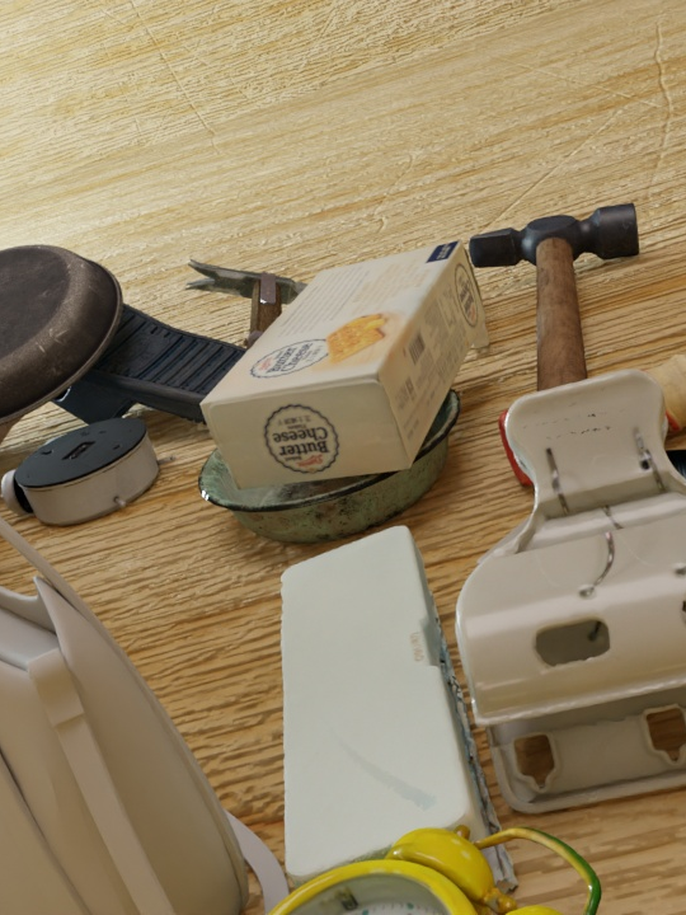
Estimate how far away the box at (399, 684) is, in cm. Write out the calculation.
Edge pixels: (295, 563), (381, 856)
Real span ≈ 12.0 cm
Span in the image = √((381 − 295)² + (856 − 563)²) = 305 px
Focal length ≈ 1170 px
Distance = focal length × real span ÷ span in the image = 1170 × 12.0 ÷ 305 = 46.0 cm
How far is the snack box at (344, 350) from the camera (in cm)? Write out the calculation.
Edge pixels: (200, 407), (488, 341)
Real span ≈ 17.3 cm
Span in the image = √((488 − 200)² + (407 − 341)²) = 295 px
Distance = focal length × real span ÷ span in the image = 1170 × 17.3 ÷ 295 = 68.6 cm
